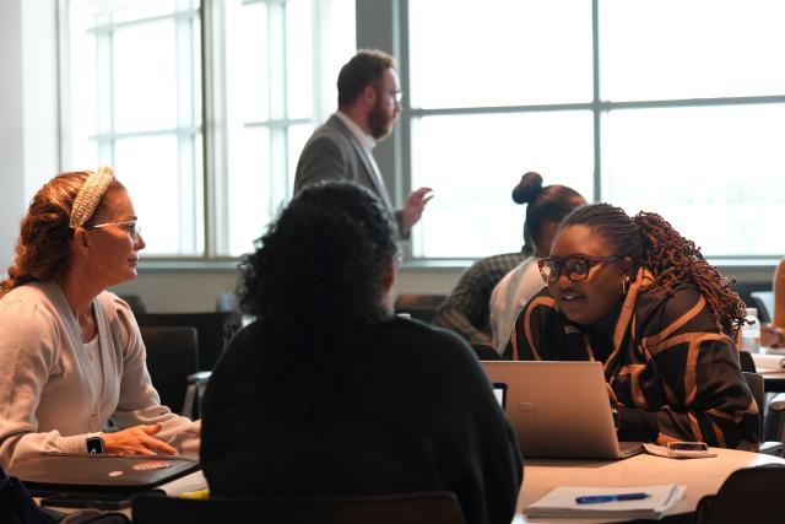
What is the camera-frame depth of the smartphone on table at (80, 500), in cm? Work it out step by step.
Edge pixels: (40, 499), (131, 502)
Physical size parallel to the image plane: about 15.0 cm
Apparent size = sqrt((131 - 40)^2 + (502 - 499)^2) = 91 px
Focal length: about 1920 px
Depth = focal length * physical size / apparent size = 1920 * 15.0 / 91 = 316.5 cm
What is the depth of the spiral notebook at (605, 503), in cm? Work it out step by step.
Edge pixels: (529, 505), (679, 501)
Physical size parallel to the image plane: about 24.3 cm
Apparent size = sqrt((679 - 529)^2 + (505 - 501)^2) = 150 px
Depth = focal length * physical size / apparent size = 1920 * 24.3 / 150 = 311.0 cm
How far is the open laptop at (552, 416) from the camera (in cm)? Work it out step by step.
Edge pixels: (482, 362), (641, 449)
Physical size parallel to the image plane: about 35.7 cm
Apparent size = sqrt((641 - 482)^2 + (449 - 362)^2) = 181 px
Depth = focal length * physical size / apparent size = 1920 * 35.7 / 181 = 378.7 cm
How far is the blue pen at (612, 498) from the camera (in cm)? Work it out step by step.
Edge pixels: (574, 501), (649, 494)
Physical size parallel to the image plane: about 12.4 cm
Apparent size = sqrt((649 - 574)^2 + (501 - 494)^2) = 75 px
Depth = focal length * physical size / apparent size = 1920 * 12.4 / 75 = 317.4 cm
